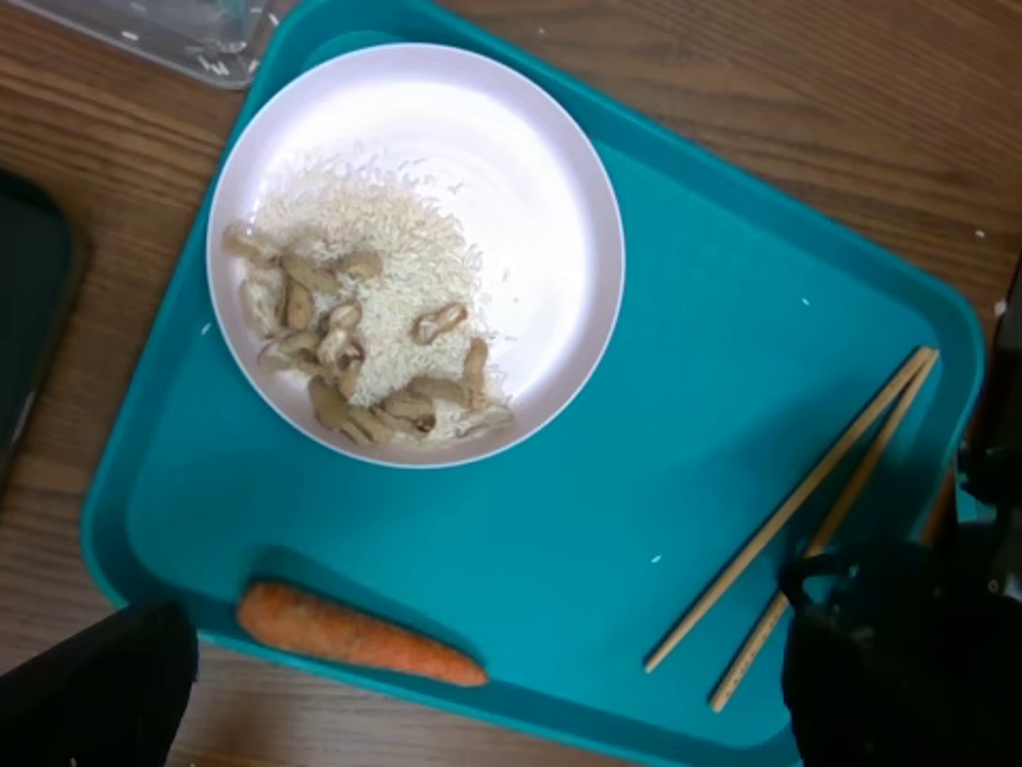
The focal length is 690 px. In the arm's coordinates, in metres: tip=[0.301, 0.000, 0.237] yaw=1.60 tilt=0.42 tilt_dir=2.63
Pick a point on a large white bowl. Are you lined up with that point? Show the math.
Large white bowl: at (420, 103)
Where the gripper would land: (377, 412)
Error right in the image ≈ 0.019 m
Error up in the image ≈ 0.139 m
Image right, in the arm's axes = (cos(yaw), sin(yaw)) = (cos(1.60), sin(1.60)) = (-0.029, 1.000)
Image up, in the arm's axes = (-sin(yaw), cos(yaw)) = (-1.000, -0.029)
Move = error right × image right + error up × image up = 0.019 × (-0.029, 1.000) + 0.139 × (-1.000, -0.029) = (-0.140, 0.015) m
Target = tip + move = (0.301, 0.000) + (-0.140, 0.015) = (0.161, 0.015) m
Distance to move = √((-0.140)² + 0.015²) = 0.141 m
Lined up (within 0.02 m)? 0.141 ≥ 0.02, so no
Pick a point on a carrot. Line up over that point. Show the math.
Carrot: at (292, 618)
Where the gripper would land: (377, 412)
Error right in the image ≈ -0.038 m
Error up in the image ≈ -0.091 m
Image right, in the arm's axes = (cos(yaw), sin(yaw)) = (cos(1.60), sin(1.60)) = (-0.029, 1.000)
Image up, in the arm's axes = (-sin(yaw), cos(yaw)) = (-1.000, -0.029)
Move = error right × image right + error up × image up = -0.038 × (-0.029, 1.000) + (-0.091) × (-1.000, -0.029) = (0.092, -0.035) m
Target = tip + move = (0.301, 0.000) + (0.092, -0.035) = (0.393, -0.035) m
Distance to move = √(0.092² + (-0.035)²) = 0.098 m
Lined up before the move (within 0.02 m)? 0.098 ≥ 0.02, so no
